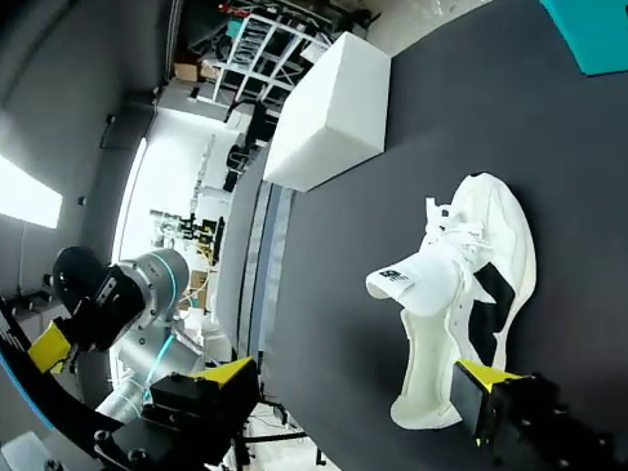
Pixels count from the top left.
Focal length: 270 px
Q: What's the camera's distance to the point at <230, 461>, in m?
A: 1.386 m
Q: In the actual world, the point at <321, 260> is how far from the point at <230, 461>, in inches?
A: 71.9 in
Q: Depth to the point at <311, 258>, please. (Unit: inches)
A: 28.2 in
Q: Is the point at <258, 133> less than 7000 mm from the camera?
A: Yes
